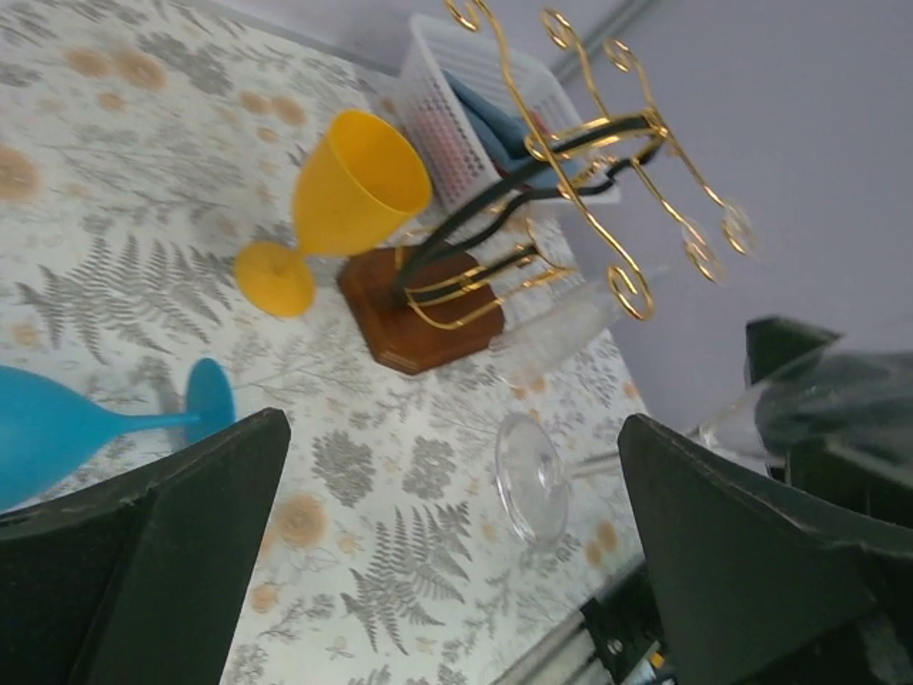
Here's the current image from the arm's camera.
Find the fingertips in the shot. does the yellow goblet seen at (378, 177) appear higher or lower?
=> Higher.
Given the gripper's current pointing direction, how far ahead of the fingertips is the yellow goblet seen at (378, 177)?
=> About 29.0 cm.
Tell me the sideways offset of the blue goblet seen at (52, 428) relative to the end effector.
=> 19.6 cm to the left.
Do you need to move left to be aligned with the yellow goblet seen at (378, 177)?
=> Yes.
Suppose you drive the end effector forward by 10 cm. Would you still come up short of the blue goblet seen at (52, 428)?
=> No.
